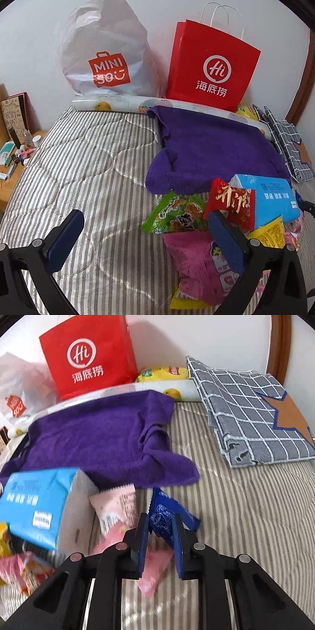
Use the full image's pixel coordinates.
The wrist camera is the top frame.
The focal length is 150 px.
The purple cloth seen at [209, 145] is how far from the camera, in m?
I'd estimate 0.318 m.
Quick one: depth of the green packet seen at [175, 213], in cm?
Depth: 15.4 cm.
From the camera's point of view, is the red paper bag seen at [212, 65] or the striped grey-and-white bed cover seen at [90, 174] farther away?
It's the red paper bag.
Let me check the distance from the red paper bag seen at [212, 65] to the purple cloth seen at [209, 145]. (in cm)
~22.7 cm
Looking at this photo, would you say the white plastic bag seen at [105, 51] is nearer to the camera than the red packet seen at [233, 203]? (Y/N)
N
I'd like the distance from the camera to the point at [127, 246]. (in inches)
Close to 6.0 in.
